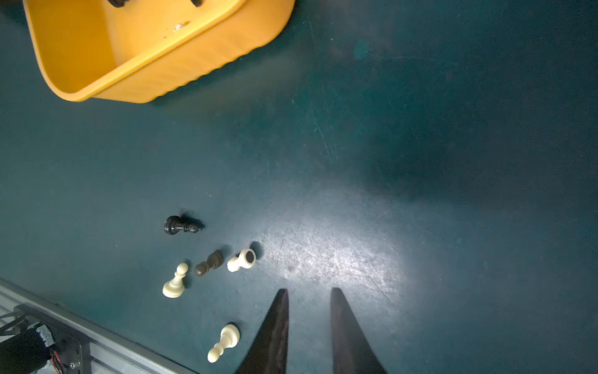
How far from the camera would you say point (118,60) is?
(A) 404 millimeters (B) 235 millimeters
(B)
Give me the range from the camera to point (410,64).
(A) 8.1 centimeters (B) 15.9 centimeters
(B)
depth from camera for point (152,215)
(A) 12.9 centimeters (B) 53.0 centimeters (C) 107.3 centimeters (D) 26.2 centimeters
(D)
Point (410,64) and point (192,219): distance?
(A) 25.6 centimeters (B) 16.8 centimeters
(A)
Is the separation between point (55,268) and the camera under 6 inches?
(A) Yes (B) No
(B)
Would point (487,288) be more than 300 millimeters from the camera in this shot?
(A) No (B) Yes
(A)
